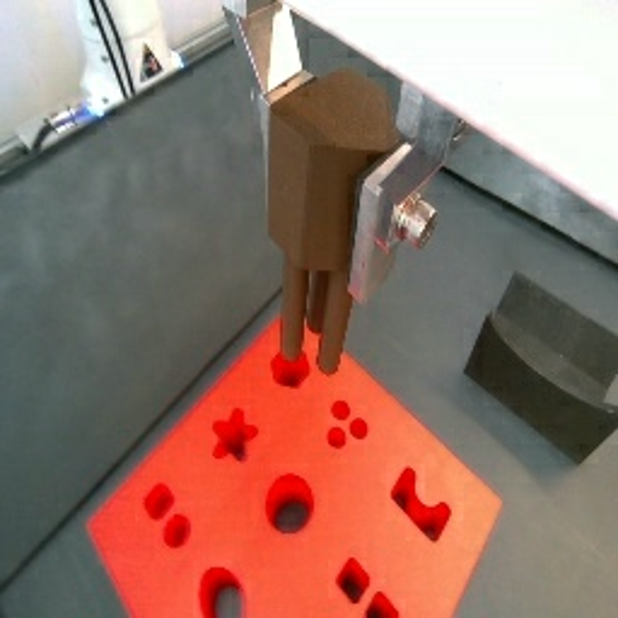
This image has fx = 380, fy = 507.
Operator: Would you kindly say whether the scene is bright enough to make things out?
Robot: Yes, the scene is well lit and the main objects are easy to make out.
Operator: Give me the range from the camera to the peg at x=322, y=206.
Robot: ~136 millimetres
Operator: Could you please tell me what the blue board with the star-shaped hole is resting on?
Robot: The board is red, on a grey surface.
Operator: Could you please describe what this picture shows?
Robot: A gripper holds a brown object with three round prongs above a red board with variously shaped holes, while a dark block with a curved cut-out rests on the grey surface to the right.
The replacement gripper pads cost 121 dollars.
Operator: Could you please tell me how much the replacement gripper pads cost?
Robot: The replacement gripper pads cost 121 dollars.
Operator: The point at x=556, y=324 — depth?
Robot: ~404 millimetres
